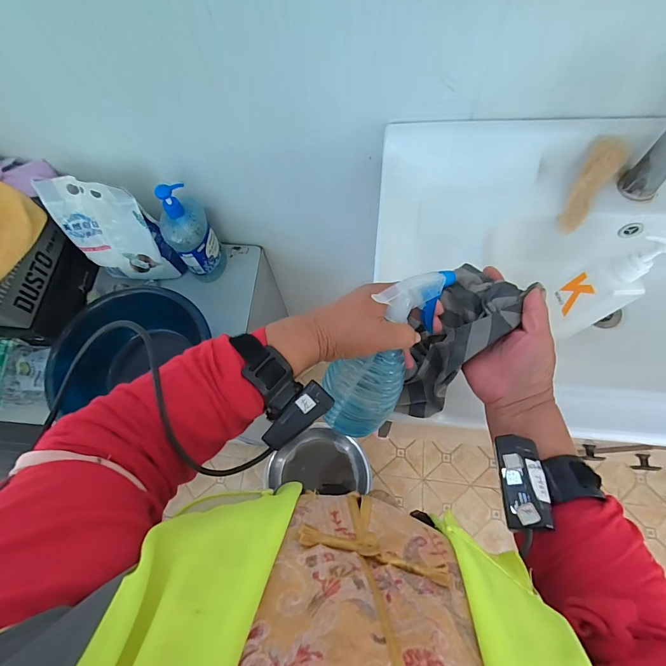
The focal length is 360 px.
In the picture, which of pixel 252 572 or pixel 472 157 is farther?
pixel 472 157

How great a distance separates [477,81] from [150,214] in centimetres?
68.8

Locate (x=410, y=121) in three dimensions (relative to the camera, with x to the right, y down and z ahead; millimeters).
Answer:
(124, -337, 582)

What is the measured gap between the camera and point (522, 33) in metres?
0.48

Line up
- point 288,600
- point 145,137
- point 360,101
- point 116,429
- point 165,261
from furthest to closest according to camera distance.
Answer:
point 165,261
point 145,137
point 360,101
point 116,429
point 288,600

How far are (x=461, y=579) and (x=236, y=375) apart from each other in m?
0.21

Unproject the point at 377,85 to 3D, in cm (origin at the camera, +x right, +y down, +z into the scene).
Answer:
(6.7, -37.4, 55.1)

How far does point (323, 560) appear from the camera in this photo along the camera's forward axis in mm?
195

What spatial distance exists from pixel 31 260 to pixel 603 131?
110.1 centimetres

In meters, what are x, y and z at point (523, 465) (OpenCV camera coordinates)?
(0.153, 0.106, 0.292)

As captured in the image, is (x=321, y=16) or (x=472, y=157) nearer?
(x=321, y=16)

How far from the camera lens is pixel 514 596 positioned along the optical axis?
20.7 centimetres

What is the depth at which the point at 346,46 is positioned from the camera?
0.50 meters

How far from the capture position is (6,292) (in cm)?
73.5

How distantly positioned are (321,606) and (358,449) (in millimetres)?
1034

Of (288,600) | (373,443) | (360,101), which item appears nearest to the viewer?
(288,600)

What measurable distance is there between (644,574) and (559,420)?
120 mm

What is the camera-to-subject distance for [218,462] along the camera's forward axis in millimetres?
1253

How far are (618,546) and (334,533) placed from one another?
0.22 m

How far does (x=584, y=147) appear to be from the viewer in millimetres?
571

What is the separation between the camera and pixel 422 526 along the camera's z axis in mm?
245

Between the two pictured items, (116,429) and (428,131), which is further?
(428,131)

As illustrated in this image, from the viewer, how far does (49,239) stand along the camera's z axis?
826 mm
